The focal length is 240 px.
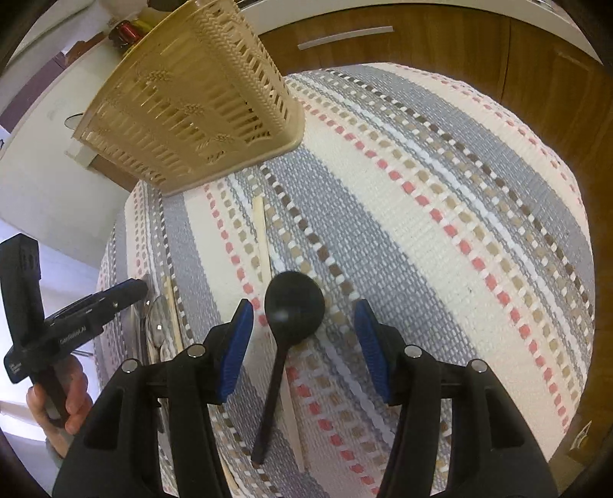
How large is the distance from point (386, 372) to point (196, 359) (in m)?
0.065

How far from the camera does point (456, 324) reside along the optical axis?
0.103 meters

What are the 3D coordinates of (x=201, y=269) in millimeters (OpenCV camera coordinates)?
(-85, 17, 181)

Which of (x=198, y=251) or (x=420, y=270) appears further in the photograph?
(x=198, y=251)

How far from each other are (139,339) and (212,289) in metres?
0.125

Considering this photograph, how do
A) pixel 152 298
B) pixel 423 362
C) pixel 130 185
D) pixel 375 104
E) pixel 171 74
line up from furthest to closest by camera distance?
1. pixel 130 185
2. pixel 152 298
3. pixel 375 104
4. pixel 171 74
5. pixel 423 362

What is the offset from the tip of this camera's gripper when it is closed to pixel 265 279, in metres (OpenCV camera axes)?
(-0.027, -0.017, 0.025)

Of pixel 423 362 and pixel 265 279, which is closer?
pixel 423 362

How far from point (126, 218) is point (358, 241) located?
0.333 m

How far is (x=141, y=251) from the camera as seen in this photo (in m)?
0.232

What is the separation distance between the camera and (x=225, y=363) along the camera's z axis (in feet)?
0.238

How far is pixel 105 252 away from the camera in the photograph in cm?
28.5

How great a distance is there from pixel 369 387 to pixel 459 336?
5.6cm

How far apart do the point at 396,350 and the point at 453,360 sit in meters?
0.054

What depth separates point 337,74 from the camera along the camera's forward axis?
199 millimetres

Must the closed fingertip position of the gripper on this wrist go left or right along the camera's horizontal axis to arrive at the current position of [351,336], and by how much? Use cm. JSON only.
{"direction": "right", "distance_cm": 2.5}

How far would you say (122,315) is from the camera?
0.217 metres

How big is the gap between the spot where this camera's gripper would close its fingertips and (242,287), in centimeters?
5.5

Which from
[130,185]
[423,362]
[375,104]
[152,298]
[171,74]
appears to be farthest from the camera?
[130,185]

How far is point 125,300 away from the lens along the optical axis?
165 millimetres

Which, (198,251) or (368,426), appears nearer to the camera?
(368,426)

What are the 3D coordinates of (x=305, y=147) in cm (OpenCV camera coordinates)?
(0.0, -8.3, 17.9)

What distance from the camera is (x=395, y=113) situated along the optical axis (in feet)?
0.517

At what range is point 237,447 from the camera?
0.122 meters

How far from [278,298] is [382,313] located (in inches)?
2.23

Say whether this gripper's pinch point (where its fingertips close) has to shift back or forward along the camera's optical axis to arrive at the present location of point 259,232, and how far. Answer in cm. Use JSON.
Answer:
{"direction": "forward", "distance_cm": 3.8}

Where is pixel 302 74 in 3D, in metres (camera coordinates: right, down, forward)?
(-0.002, -0.204, 0.220)
